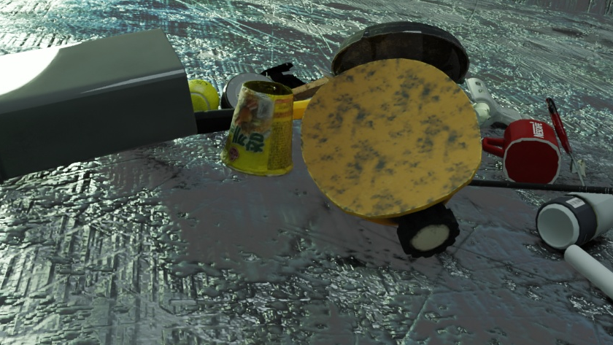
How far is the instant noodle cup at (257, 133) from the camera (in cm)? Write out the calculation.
Opposite edges: (257, 80), (257, 175)
True span ≈ 12.6 cm
Span in the image = 175 - 80 = 95 px
Focal length ≈ 670 px
Distance from the camera = focal length × true span / span in the image = 670 × 12.6 / 95 = 88.9 cm
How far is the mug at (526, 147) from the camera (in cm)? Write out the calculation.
Opposite edges: (483, 149), (560, 149)
True span ≈ 11.8 cm
Span in the image = 560 - 483 = 77 px
Distance from the camera = focal length × true span / span in the image = 670 × 11.8 / 77 = 102.7 cm
